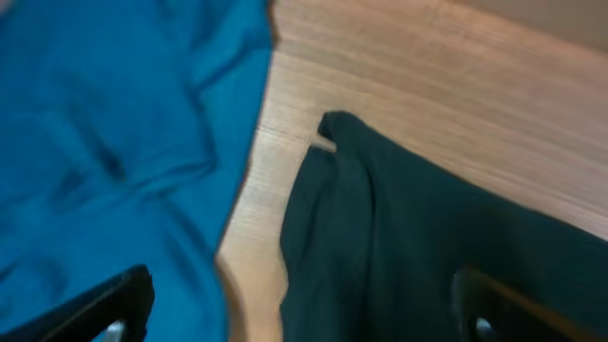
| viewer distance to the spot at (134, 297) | 8.5cm |
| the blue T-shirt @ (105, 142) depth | 25.5cm |
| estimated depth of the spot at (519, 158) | 27.3cm |
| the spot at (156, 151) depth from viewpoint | 25.3cm |
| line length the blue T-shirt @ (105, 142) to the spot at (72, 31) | 11.0cm |
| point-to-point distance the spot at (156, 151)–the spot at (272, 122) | 10.1cm |
